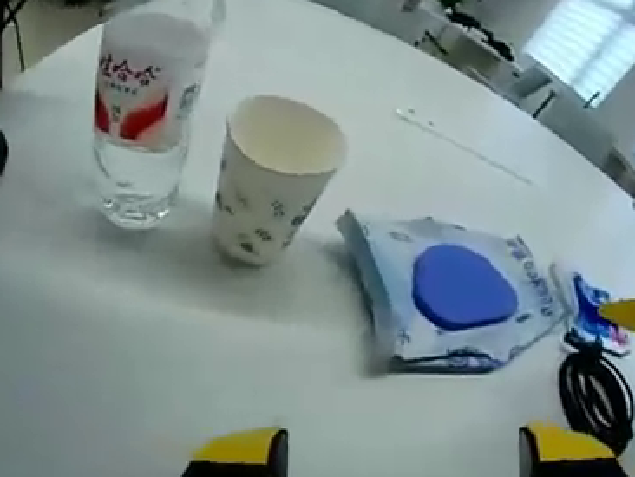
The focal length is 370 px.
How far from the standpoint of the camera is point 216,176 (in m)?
0.258

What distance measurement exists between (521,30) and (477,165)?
4817mm

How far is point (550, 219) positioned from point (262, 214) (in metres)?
0.471

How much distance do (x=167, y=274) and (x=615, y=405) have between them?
37.9cm

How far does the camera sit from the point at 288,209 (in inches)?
7.06

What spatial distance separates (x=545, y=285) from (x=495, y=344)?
10.6 cm

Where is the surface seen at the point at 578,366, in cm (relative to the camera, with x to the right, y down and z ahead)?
(22.5, 11.2, 24.8)

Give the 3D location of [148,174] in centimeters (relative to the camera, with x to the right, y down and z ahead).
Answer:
(-8.9, -3.4, 17.4)

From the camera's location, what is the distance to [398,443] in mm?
167

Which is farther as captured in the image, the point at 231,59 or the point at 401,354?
the point at 231,59

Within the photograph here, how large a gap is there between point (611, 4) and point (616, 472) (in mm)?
4635

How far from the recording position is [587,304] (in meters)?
0.305

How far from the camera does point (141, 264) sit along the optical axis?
0.189 m

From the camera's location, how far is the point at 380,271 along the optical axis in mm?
217

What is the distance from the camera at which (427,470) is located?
159 mm

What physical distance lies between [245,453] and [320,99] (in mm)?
390

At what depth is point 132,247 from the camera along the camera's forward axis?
0.635ft

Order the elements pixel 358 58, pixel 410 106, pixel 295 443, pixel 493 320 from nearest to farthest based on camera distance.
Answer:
pixel 295 443 → pixel 493 320 → pixel 410 106 → pixel 358 58

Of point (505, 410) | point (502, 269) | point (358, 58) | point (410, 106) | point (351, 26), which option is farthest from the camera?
point (351, 26)

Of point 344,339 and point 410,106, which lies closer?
point 344,339

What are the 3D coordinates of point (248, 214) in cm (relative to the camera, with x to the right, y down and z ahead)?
(-3.4, -1.2, 18.1)

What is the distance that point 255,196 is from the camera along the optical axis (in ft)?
0.558

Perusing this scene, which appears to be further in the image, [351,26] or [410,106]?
[351,26]
